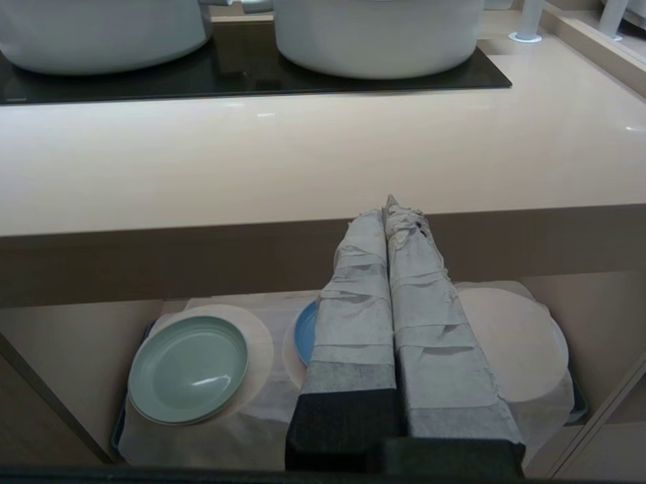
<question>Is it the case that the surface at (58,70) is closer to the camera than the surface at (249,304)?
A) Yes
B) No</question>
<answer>A</answer>
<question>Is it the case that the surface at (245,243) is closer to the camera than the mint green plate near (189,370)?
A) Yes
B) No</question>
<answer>A</answer>
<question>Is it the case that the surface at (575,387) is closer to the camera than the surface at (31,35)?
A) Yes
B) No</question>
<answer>B</answer>
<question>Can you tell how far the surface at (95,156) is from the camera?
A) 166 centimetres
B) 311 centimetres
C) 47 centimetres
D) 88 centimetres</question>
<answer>C</answer>
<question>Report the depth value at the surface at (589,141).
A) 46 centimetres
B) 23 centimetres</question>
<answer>A</answer>
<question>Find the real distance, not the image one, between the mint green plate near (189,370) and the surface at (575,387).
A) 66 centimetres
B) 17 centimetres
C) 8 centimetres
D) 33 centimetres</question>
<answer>A</answer>
